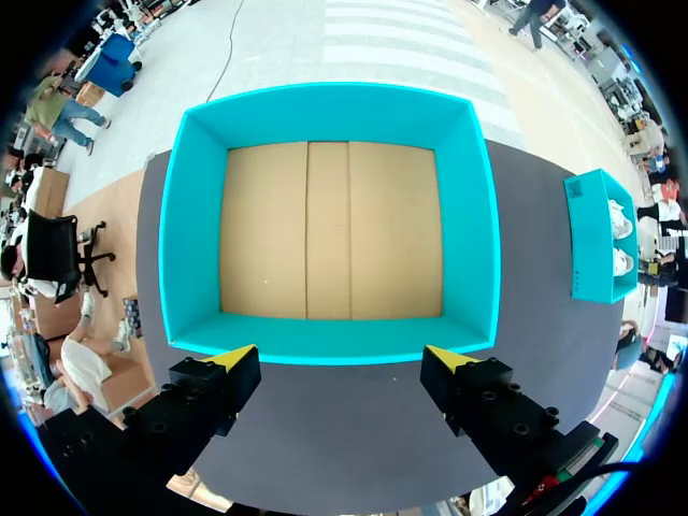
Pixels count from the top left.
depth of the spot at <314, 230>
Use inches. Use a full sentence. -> The z-distance from the camera to the spot at <314, 230> is 13 in.
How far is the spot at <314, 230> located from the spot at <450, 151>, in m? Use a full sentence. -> As the crow flies, the spot at <314, 230> to the spot at <450, 151> is 0.24 m.
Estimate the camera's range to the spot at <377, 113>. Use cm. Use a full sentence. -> The z-distance from the camera to the spot at <377, 113> is 25 cm.
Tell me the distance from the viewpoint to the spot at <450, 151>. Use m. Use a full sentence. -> Measured from the camera, the spot at <450, 151> is 0.27 m away.
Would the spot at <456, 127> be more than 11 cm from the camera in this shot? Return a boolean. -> True
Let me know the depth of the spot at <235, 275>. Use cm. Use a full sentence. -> The range from the camera to the spot at <235, 275> is 33 cm.
